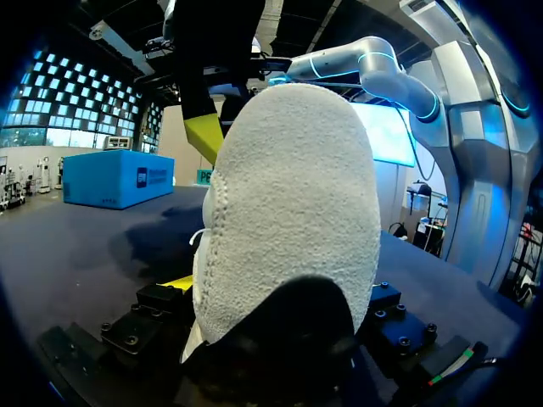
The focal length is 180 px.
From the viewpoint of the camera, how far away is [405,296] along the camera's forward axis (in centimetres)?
13.0

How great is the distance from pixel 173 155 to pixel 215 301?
2738 millimetres

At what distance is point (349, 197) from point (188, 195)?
0.663m

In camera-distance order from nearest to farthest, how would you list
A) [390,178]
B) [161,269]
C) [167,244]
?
[161,269] < [167,244] < [390,178]

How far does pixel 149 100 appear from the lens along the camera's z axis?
4363mm

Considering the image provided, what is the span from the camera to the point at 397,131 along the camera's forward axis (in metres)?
1.381

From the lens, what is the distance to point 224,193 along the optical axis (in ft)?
0.208

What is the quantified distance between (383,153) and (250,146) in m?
1.957

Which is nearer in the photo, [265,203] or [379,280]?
[265,203]

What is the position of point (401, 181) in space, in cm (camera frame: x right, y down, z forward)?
(209.8, -41.1, 227.9)

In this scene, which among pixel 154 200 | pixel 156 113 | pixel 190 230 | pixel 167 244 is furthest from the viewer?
pixel 156 113

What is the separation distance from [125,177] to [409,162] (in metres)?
2.087

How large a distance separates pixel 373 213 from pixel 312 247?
0.095 feet

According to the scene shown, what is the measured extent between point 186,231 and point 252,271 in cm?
24.4

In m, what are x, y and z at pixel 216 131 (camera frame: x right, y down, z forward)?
(-0.031, -0.045, 0.096)

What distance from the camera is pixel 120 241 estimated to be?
0.178 meters

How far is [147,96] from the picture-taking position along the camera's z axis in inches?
167.94

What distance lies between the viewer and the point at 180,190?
2.391 ft

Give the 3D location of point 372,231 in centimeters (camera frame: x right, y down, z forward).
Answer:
(3.9, 0.9, 6.0)

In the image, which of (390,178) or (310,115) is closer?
(310,115)

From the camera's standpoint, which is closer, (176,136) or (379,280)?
(379,280)

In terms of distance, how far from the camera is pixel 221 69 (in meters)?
0.106

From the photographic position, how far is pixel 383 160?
5.112 feet
